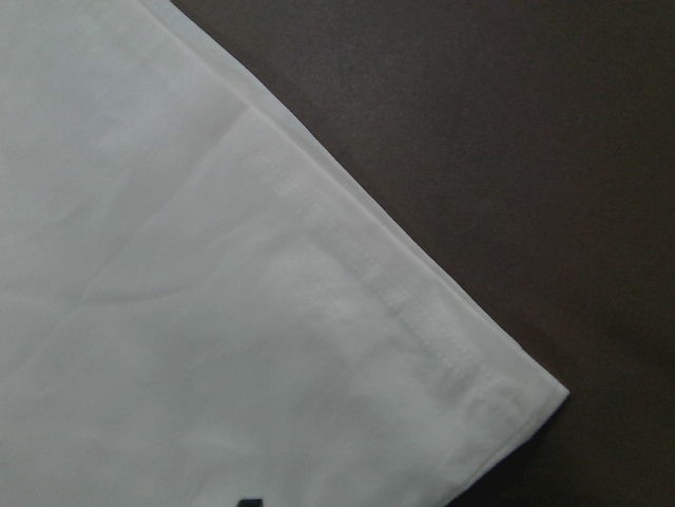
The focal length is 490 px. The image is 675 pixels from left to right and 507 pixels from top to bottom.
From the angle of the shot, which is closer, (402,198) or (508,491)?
(508,491)

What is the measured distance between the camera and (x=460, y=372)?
0.160 meters

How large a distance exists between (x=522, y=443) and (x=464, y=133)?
109 millimetres

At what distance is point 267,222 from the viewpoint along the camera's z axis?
0.641 ft

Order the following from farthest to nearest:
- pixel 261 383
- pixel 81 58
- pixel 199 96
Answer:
pixel 81 58 → pixel 199 96 → pixel 261 383

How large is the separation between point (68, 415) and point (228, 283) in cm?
8.6

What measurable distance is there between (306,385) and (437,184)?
87 millimetres

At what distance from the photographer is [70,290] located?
0.700 feet

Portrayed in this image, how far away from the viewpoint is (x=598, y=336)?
0.152m

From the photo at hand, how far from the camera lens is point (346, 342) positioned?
0.173 m

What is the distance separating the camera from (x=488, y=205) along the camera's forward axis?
0.568 feet

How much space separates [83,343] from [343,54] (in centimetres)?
16.4

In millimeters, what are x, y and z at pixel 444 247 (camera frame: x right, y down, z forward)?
(38, -1, 173)

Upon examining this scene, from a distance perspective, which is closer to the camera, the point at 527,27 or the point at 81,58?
the point at 527,27

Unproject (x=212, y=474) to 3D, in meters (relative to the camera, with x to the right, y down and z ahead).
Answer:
(-0.045, 0.080, 0.174)

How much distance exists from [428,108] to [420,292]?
0.073 metres

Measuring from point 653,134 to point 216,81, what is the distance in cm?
17.6

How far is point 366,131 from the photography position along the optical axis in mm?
195

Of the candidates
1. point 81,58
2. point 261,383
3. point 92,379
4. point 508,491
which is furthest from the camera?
point 81,58

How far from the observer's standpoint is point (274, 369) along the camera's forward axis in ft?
0.584

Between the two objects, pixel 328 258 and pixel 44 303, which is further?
pixel 44 303

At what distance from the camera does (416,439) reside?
0.519 ft

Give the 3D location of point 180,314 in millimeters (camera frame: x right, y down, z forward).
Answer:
(-63, 25, 196)
